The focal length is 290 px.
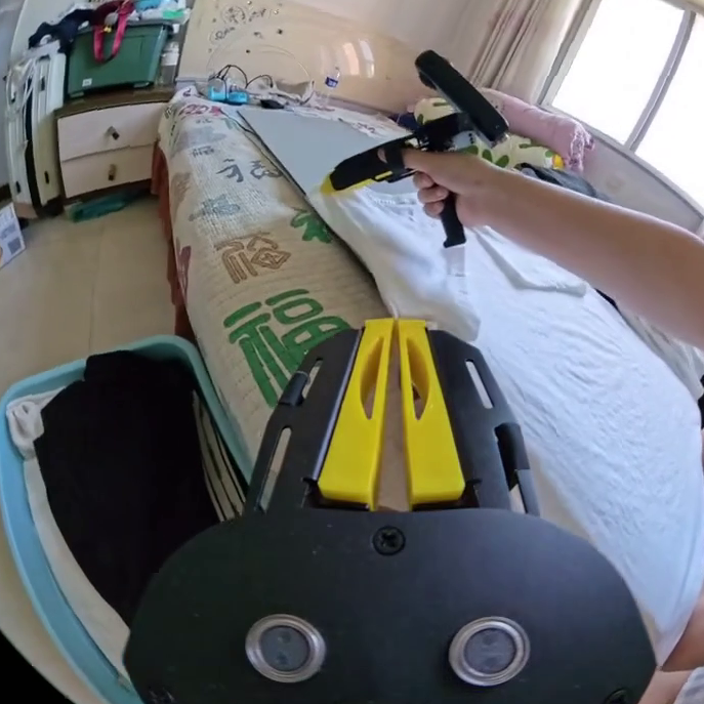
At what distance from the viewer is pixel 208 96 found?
0.849 metres

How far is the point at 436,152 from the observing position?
0.719 ft

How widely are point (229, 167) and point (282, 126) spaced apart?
1.395 ft

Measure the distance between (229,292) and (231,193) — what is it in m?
0.236

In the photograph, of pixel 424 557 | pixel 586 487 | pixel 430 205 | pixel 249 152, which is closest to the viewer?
pixel 424 557

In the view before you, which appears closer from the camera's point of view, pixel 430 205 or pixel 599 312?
pixel 430 205

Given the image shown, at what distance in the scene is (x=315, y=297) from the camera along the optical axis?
27.9 centimetres

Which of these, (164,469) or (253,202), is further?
(253,202)

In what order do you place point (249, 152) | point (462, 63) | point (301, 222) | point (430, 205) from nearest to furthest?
1. point (430, 205)
2. point (301, 222)
3. point (249, 152)
4. point (462, 63)

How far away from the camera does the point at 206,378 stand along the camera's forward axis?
16.12 inches

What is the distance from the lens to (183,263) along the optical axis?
338mm

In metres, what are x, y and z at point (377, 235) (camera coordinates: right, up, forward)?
(0.028, 0.136, 0.316)

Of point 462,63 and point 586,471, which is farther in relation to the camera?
point 462,63

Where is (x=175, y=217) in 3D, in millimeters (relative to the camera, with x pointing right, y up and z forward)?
(-300, 207, 396)

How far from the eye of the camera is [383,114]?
5.542ft

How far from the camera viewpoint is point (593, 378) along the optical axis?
0.272 meters

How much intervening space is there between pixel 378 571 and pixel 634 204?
7.350ft

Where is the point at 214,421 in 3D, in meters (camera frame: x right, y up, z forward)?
(-0.206, -0.107, 0.405)

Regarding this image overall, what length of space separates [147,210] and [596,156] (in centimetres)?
264.6

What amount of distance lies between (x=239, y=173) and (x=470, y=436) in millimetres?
560

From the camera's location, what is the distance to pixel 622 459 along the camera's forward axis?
200 millimetres

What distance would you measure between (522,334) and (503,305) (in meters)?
0.050

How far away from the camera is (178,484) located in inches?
12.13
